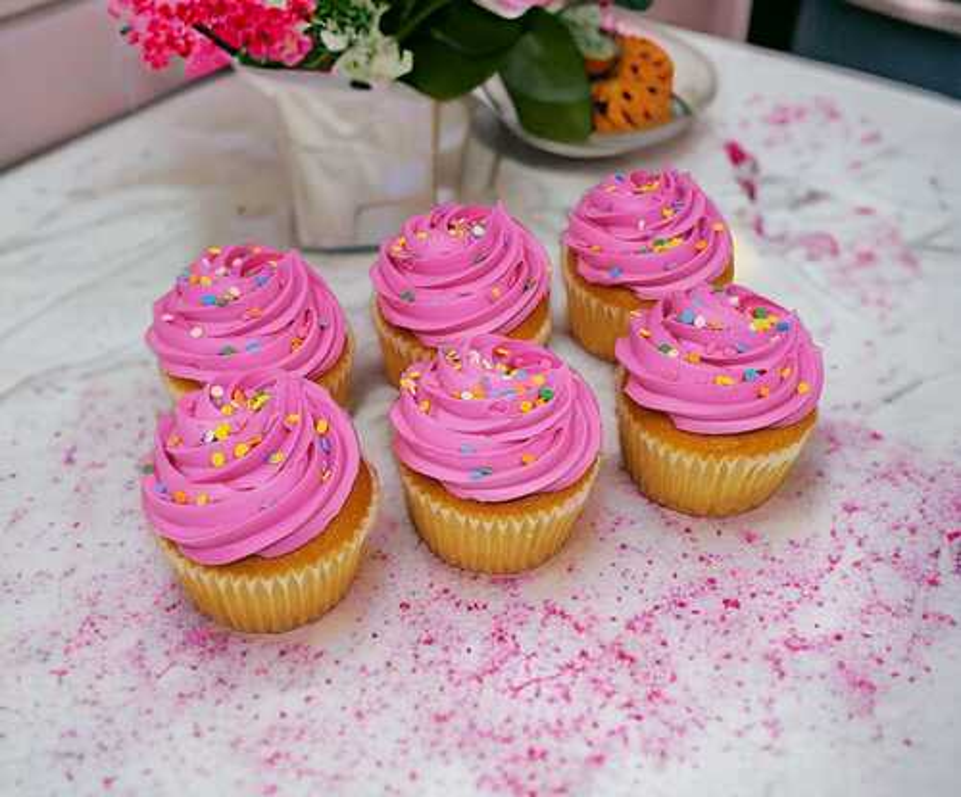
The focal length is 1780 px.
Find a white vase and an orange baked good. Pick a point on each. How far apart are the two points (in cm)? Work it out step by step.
White vase: pixel (362, 154), depth ≈ 75.6 cm
Orange baked good: pixel (635, 89), depth ≈ 82.8 cm
Difference in the image plane ≈ 12.9 cm
Depth difference = 82.8 − 75.6 = 7.2 cm
Distance = √(difference in the image plane² + depth difference²) = √(12.9² + 7.2²) = 14.8 cm
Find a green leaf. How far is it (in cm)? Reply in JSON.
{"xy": [548, 79], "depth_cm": 80.0}
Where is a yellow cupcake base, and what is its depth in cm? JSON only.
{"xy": [287, 573], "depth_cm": 60.8}
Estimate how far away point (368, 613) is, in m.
0.63
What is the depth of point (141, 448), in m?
0.69
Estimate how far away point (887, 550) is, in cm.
65.4
